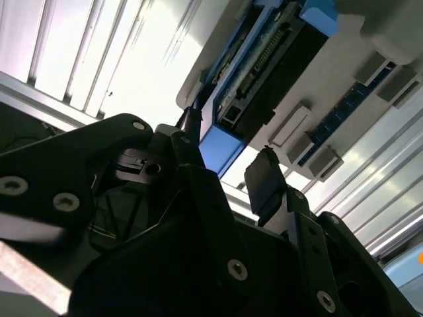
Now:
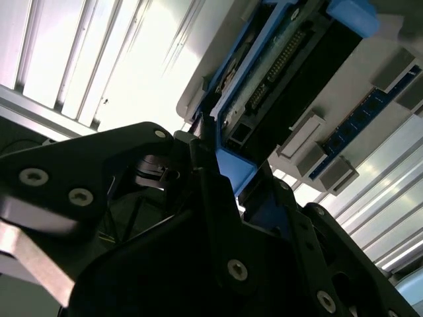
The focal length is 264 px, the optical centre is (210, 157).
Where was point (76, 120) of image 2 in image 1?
[84, 111]
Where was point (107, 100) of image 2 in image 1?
[112, 92]
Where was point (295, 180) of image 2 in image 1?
[286, 168]
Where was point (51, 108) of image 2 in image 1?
[61, 100]
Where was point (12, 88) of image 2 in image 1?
[25, 81]
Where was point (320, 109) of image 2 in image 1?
[308, 101]
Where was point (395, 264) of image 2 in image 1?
[383, 249]
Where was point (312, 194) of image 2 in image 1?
[301, 181]
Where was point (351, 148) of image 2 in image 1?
[337, 138]
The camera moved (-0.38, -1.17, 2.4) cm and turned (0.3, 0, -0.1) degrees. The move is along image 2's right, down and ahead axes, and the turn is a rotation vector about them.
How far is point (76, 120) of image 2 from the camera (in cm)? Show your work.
Match in image 1: (84, 111)
Lens distortion: small
Corrected for the turn = (84, 111) rotated by (-0.3, 0, 0.1) degrees = (84, 112)
Shift in x = 84 - 76 = 8 px, too small to triangulate
Estimated depth ≈ 28.2 cm
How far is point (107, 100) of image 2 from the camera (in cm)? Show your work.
Match in image 1: (112, 92)
Lens distortion: small
Corrected for the turn = (112, 92) rotated by (-0.3, 0, 0.1) degrees = (112, 93)
Shift in y = 93 - 100 = -7 px, too small to triangulate
Estimated depth ≈ 27.0 cm
